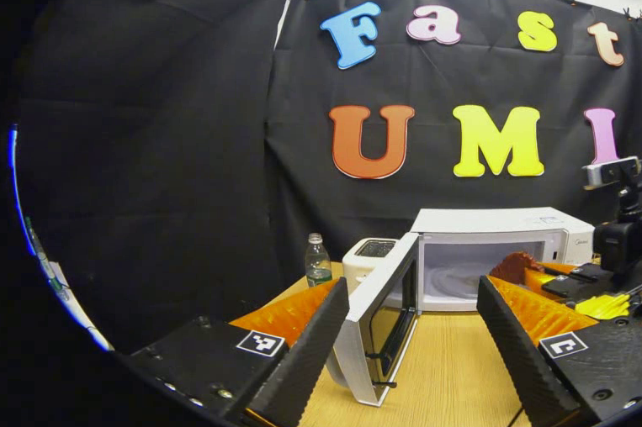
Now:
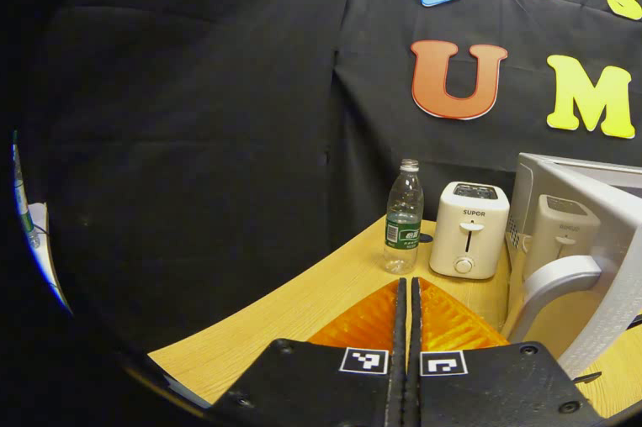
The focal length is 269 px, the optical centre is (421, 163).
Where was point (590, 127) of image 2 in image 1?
[496, 171]
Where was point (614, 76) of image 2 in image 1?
[521, 117]
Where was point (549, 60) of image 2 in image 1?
[455, 112]
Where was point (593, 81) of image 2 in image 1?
[499, 126]
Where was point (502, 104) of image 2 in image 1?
[412, 161]
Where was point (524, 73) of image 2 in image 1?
[431, 128]
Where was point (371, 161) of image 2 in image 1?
[306, 218]
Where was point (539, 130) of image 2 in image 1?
[448, 180]
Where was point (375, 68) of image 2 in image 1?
[299, 135]
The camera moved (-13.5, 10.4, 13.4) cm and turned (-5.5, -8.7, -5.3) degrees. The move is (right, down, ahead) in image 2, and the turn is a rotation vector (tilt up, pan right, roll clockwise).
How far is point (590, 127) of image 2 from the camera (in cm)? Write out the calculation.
Same point in image 1: (496, 171)
Lens distortion: too large to triangulate
Depth ≈ 72.7 cm
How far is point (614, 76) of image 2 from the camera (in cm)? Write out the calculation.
Same point in image 1: (521, 117)
Lens distortion: too large to triangulate
Depth ≈ 70.2 cm
